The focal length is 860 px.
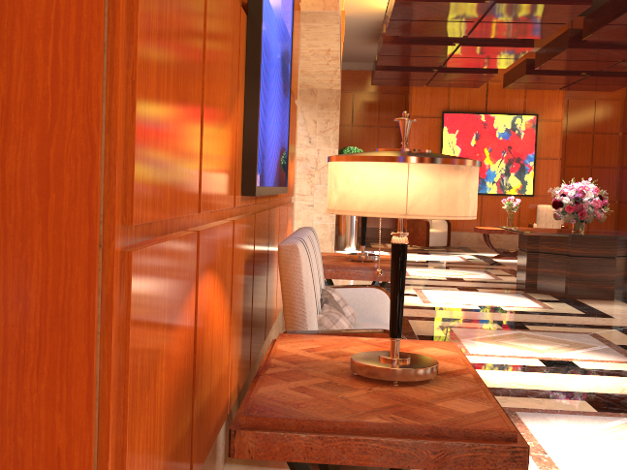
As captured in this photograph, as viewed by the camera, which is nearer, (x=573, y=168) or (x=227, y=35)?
(x=227, y=35)

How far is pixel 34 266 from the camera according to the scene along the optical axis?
1586mm

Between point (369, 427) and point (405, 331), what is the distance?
511 cm

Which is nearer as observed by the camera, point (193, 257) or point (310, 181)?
point (193, 257)

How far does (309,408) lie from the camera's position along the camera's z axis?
2221mm

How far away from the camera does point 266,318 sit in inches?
192

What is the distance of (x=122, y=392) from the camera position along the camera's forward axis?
1673 millimetres

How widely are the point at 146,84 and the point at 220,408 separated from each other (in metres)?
1.62

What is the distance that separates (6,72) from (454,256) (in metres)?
14.6

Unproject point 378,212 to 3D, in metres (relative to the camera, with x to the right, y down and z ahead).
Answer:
(0.18, -0.06, 2.41)

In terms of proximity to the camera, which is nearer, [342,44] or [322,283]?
[322,283]

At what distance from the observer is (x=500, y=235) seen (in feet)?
60.8

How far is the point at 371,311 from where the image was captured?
5.20 meters

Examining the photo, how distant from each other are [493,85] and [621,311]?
33.2 feet

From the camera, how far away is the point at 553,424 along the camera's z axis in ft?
14.6

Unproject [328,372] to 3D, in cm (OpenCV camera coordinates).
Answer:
(4, 43, 266)

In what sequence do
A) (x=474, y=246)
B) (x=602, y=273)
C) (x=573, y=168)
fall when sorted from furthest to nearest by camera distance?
(x=573, y=168)
(x=474, y=246)
(x=602, y=273)

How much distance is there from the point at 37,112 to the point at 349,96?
19350 millimetres

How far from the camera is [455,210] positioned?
2.44 metres

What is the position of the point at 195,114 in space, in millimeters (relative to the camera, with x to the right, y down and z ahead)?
(-318, -323, 2298)

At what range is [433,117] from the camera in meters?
18.4

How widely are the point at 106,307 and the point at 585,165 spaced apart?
20.2 metres

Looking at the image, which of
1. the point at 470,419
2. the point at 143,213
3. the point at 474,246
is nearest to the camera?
the point at 143,213
